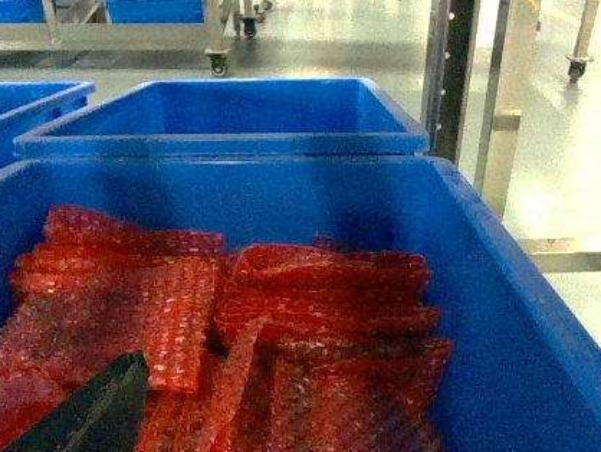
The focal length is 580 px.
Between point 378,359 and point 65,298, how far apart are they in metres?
0.216

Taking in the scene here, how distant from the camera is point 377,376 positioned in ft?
1.232

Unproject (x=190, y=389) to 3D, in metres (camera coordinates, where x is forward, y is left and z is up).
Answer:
(0.318, 0.061, -0.090)

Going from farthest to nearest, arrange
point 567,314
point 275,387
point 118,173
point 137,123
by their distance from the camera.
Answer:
point 137,123 → point 118,173 → point 275,387 → point 567,314

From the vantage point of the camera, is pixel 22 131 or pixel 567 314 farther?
pixel 22 131

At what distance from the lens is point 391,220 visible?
19.29 inches

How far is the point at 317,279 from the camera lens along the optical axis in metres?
0.396

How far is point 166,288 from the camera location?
15.27 inches

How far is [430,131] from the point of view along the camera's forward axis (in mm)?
779

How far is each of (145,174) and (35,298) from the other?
0.132m

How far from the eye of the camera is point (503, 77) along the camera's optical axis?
71.9 centimetres

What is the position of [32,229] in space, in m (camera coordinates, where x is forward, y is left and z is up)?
(0.460, 0.211, -0.003)

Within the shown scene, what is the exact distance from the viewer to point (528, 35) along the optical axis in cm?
69.6

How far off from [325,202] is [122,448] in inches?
15.91

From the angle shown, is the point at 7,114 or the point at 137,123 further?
the point at 137,123

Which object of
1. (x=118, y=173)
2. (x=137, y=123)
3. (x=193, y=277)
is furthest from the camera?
(x=137, y=123)

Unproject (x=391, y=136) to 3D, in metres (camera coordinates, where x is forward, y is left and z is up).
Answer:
(0.503, -0.080, 0.079)

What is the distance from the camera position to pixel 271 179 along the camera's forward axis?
0.480m

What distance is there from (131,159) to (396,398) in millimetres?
284

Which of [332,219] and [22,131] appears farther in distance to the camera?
[22,131]

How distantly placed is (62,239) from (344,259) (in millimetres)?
217

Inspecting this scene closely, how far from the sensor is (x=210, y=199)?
0.486 meters

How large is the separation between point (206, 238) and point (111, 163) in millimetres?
105
